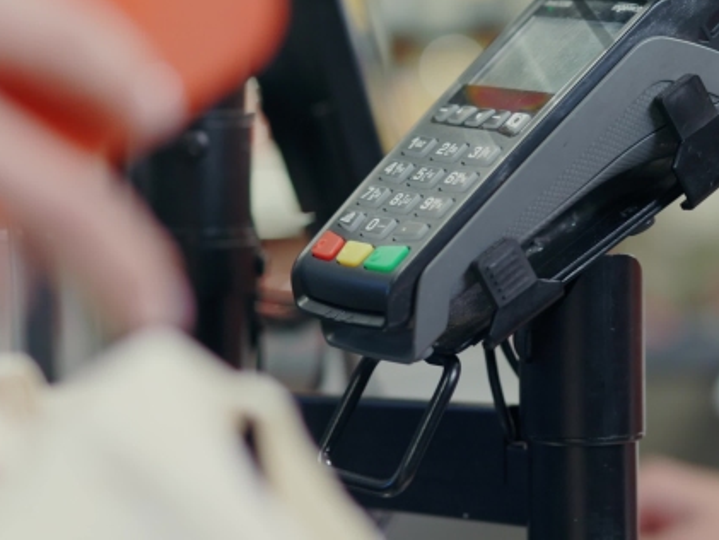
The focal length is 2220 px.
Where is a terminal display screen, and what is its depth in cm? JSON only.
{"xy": [550, 52], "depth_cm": 71.5}
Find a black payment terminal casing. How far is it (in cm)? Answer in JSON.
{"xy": [523, 156], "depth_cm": 66.6}
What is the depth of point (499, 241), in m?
0.66
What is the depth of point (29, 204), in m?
0.47
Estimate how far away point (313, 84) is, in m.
0.89
